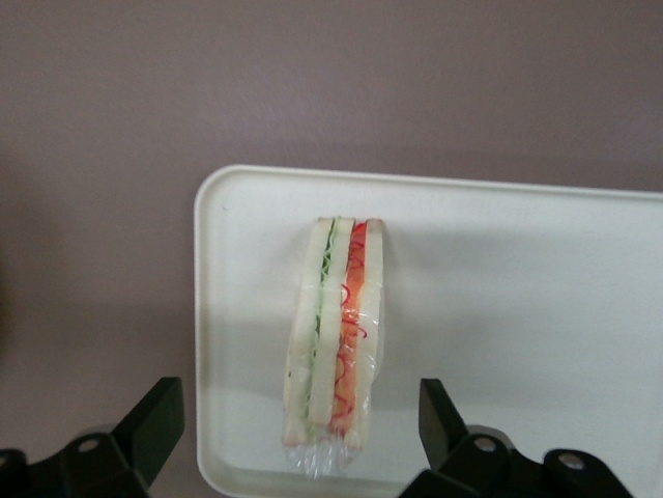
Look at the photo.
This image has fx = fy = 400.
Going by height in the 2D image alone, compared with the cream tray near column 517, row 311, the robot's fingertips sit lower.
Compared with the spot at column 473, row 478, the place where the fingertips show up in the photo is higher.
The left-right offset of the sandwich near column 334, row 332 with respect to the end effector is 1.2 centimeters right.
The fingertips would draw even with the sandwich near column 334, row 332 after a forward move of 5.7 centimeters.
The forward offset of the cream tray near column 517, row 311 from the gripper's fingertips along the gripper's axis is 13.0 centimeters.
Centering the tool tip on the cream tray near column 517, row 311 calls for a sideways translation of 14.8 centimeters right.
